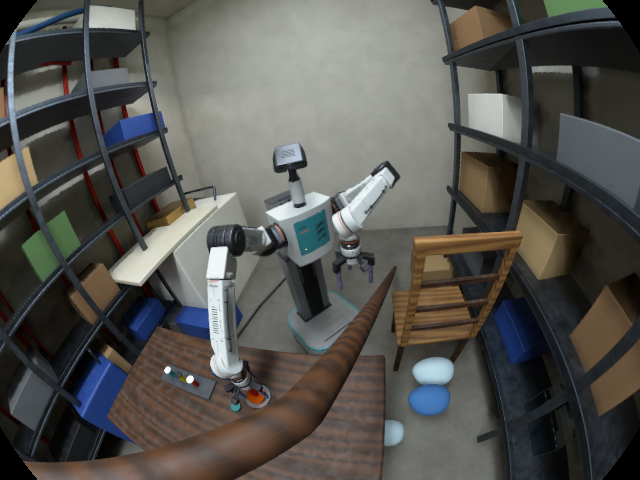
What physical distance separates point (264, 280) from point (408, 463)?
7.582ft

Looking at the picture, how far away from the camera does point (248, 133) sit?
2568mm

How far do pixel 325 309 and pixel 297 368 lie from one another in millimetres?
912

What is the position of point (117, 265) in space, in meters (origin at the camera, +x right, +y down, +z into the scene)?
(-1.776, 0.224, 1.382)

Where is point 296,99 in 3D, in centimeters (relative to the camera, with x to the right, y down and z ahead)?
(-27.7, -165.7, 226.7)

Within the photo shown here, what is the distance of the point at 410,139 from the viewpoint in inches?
92.00

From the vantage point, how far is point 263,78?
84.39 inches

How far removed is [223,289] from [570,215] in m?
1.661

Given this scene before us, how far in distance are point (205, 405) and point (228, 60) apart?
3.324 metres

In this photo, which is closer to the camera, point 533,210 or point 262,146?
point 533,210

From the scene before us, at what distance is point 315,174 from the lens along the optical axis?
2.780 m

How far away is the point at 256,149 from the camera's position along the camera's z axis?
2.683 m

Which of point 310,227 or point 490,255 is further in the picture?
point 490,255

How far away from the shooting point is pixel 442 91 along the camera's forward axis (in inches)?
75.67

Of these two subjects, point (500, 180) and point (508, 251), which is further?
point (500, 180)

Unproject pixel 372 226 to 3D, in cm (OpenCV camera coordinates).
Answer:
(73.8, -19.0, 307.9)

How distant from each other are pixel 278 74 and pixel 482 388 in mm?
3617

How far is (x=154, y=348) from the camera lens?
0.945m

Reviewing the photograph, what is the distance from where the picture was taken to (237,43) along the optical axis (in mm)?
1873

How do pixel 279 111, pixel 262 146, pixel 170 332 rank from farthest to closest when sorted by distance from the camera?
pixel 262 146 → pixel 279 111 → pixel 170 332

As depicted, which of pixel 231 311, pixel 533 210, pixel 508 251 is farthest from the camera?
pixel 533 210

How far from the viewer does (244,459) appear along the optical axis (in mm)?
91

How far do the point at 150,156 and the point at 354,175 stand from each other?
8.464 ft
